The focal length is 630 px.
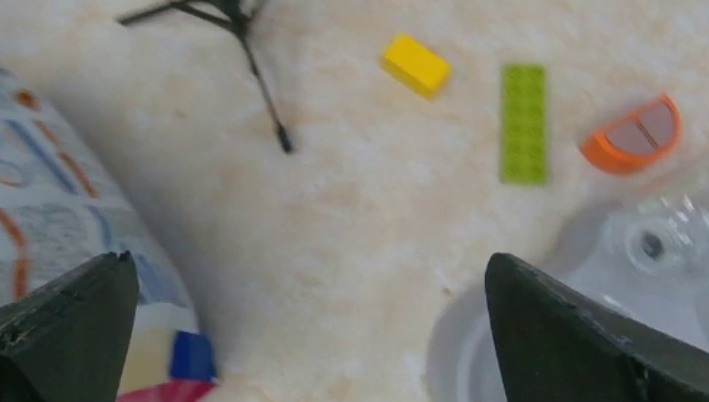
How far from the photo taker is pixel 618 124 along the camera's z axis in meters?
0.46

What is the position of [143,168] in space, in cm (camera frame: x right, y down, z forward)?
(-16.8, -2.6, 49.1)

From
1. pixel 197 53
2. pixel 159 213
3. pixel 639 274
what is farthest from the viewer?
pixel 197 53

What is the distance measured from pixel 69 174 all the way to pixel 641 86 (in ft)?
1.38

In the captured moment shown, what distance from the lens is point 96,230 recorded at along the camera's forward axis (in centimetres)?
34.2

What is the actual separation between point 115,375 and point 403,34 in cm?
39.5

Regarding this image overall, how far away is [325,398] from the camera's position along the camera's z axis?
1.454 feet

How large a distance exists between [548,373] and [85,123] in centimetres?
47.5

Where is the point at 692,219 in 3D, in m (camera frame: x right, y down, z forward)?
(0.185, 0.010, 0.354)

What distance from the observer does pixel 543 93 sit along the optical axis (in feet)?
1.60

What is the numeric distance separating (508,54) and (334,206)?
0.19 meters

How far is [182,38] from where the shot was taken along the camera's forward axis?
1.707ft

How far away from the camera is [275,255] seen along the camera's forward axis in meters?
0.47

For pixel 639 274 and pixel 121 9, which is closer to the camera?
pixel 639 274

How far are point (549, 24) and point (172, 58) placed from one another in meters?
0.31

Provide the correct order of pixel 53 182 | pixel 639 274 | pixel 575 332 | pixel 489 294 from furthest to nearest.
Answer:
pixel 639 274 → pixel 53 182 → pixel 489 294 → pixel 575 332

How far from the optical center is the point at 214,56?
1.692ft

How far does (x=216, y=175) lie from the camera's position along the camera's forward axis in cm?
48.8

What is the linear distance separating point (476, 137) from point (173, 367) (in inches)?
10.95

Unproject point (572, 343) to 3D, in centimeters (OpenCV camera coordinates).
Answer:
(3.5, 2.3, 10.3)

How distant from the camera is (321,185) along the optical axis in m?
0.48

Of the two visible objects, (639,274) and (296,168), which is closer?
(639,274)

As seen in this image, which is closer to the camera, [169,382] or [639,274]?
[169,382]
